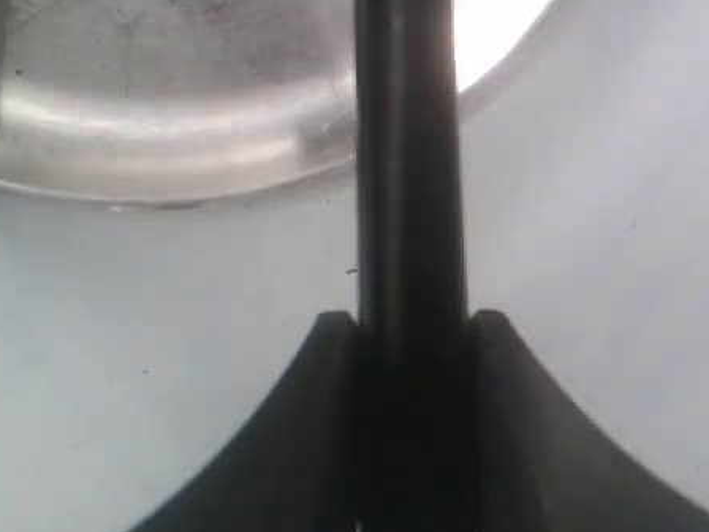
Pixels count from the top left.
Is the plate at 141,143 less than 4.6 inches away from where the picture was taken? No
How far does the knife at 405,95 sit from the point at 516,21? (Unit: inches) The distance is about 4.9 inches.
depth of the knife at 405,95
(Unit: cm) Around 11.0 centimetres.
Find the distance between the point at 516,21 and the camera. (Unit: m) That's 0.219 metres.
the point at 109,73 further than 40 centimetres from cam No
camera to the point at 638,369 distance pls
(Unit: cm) Roughly 25.4 centimetres.
